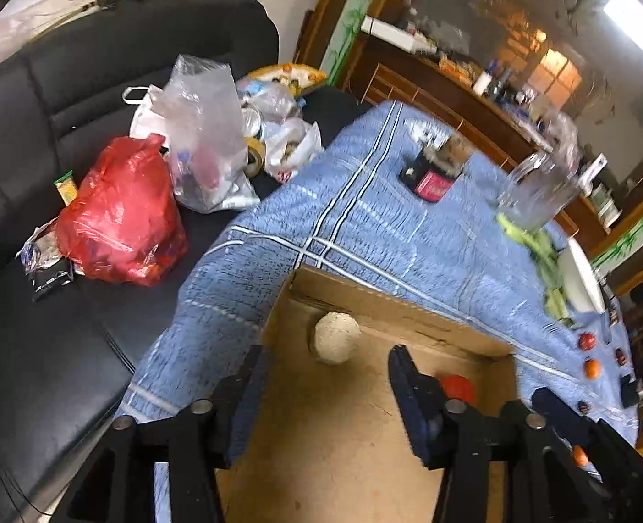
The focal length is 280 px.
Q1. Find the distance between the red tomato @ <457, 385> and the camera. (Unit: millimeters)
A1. Looks like 176 millimeters.

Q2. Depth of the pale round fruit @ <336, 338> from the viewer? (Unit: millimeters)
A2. Roughly 161 millimeters from the viewpoint.

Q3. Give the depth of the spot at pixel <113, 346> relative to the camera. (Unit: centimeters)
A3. The camera is 39.6 centimeters from the spot at pixel <113, 346>.

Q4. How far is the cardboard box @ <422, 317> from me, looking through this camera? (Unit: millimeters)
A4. I'd estimate 184 millimeters.

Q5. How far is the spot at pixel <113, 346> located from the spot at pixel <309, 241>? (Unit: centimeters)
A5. roughly 44.4 centimeters

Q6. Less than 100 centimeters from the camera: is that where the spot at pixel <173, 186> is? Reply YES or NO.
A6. YES

